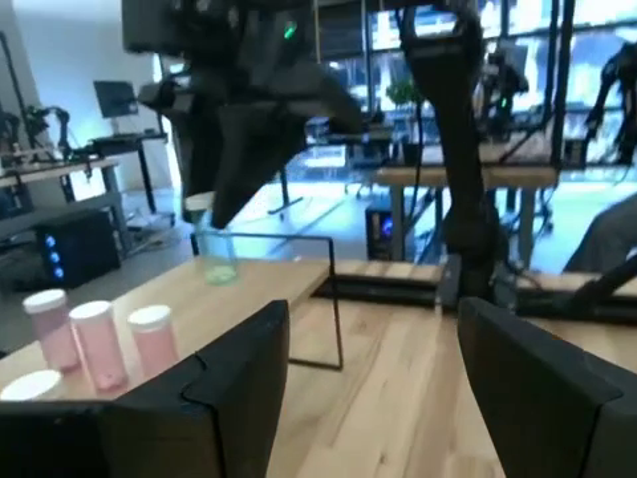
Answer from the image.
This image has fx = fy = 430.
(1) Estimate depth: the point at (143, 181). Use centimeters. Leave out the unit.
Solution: 433.2
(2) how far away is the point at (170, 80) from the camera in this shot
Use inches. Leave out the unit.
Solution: 11.9
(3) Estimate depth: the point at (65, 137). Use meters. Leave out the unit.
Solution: 3.699
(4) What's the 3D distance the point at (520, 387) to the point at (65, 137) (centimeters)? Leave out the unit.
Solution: 432.0
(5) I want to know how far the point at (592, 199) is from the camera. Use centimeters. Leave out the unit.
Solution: 355.2
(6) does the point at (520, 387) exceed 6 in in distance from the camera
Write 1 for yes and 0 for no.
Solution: 0
